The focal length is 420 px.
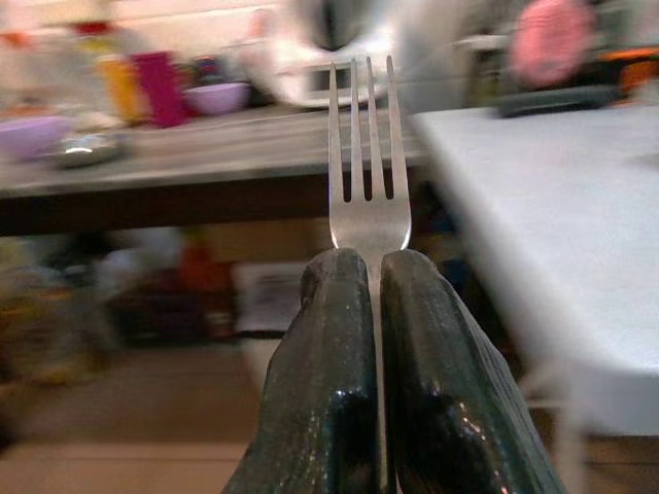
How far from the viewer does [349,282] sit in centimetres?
7.9

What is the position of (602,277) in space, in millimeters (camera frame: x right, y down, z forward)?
(161, 23, 246)

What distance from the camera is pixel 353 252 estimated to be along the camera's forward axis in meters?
0.095

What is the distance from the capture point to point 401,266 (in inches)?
3.29

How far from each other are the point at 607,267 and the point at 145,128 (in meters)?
0.965

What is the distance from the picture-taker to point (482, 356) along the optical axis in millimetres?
62

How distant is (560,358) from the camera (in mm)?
229

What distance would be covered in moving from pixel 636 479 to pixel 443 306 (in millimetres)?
1100

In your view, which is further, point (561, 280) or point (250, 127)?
point (250, 127)

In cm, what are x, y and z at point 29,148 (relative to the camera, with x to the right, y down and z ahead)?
(-56.7, -17.0, 78.9)

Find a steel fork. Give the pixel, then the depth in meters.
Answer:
(372, 220), 0.122 meters

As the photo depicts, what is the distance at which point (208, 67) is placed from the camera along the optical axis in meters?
1.133

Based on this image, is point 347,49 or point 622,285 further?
point 347,49

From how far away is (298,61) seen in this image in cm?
93.6

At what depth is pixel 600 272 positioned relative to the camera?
250 millimetres

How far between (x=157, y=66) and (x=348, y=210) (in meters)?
0.926

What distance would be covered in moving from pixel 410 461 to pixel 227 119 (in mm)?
972

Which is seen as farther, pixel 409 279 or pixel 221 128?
pixel 221 128
